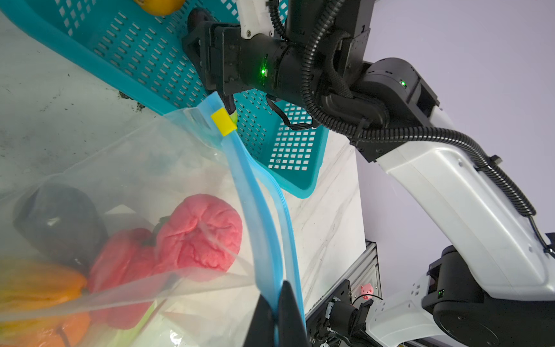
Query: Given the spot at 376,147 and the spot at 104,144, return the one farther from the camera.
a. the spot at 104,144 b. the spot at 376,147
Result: a
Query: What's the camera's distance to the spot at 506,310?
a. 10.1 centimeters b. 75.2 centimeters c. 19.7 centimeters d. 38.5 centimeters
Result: c
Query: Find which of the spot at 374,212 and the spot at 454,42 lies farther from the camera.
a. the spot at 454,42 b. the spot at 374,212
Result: b
